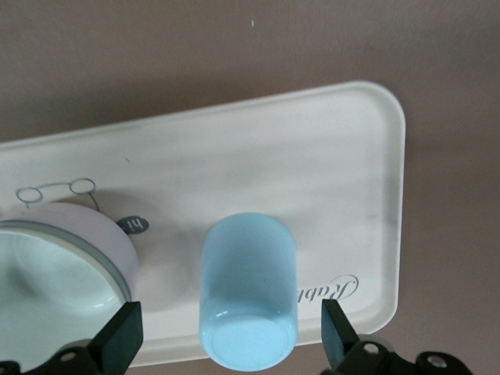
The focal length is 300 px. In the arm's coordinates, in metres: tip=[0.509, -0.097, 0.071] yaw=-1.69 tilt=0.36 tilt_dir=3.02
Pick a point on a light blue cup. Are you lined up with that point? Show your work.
Light blue cup: pixel (248, 293)
Going straight down, the gripper lands at: (233, 305)
Gap right in the image ~ 0.009 m
Gap up in the image ~ 0.007 m
Image right, in the arm's axes = (cos(yaw), sin(yaw)) = (cos(-1.69), sin(-1.69)) = (-0.119, -0.993)
Image up, in the arm's axes = (-sin(yaw), cos(yaw)) = (0.993, -0.119)
Move = gap right * image right + gap up * image up = 0.009 * (-0.119, -0.993) + 0.007 * (0.993, -0.119) = (0.006, -0.010) m
Target = tip + move = (0.509, -0.097) + (0.006, -0.010) = (0.515, -0.107) m
Length of the move = sqrt(0.006**2 + (-0.010)**2) = 0.012 m
Lined up (within 0.02 m)? 0.012 < 0.02, so yes
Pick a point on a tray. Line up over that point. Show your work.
Tray: pixel (328, 173)
Going straight down, the gripper lands at: (233, 305)
Gap right in the image ~ 0.066 m
Gap up in the image ~ 0.044 m
Image right, in the arm's axes = (cos(yaw), sin(yaw)) = (cos(-1.69), sin(-1.69)) = (-0.119, -0.993)
Image up, in the arm's axes = (-sin(yaw), cos(yaw)) = (0.993, -0.119)
Move = gap right * image right + gap up * image up = 0.066 * (-0.119, -0.993) + 0.044 * (0.993, -0.119) = (0.036, -0.071) m
Target = tip + move = (0.509, -0.097) + (0.036, -0.071) = (0.545, -0.168) m
Length of the move = sqrt(0.036**2 + (-0.071)**2) = 0.080 m
Already lined up (within 0.02 m)? 0.080 >= 0.02, so no
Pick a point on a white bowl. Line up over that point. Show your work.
White bowl: pixel (66, 262)
Going straight down, the gripper lands at: (233, 305)
Gap right in the image ~ -0.128 m
Gap up in the image ~ -0.015 m (measured in the arm's xy plane; from this camera angle, the point appears above the landing spot)
Image right, in the arm's axes = (cos(yaw), sin(yaw)) = (cos(-1.69), sin(-1.69)) = (-0.119, -0.993)
Image up, in the arm's axes = (-sin(yaw), cos(yaw)) = (0.993, -0.119)
Move = gap right * image right + gap up * image up = -0.128 * (-0.119, -0.993) + (-0.015) * (0.993, -0.119) = (0.000, 0.129) m
Target = tip + move = (0.509, -0.097) + (0.000, 0.129) = (0.509, 0.032) m
Length of the move = sqrt(0.000**2 + 0.129**2) = 0.129 m
Already lined up (within 0.02 m)? 0.129 >= 0.02, so no
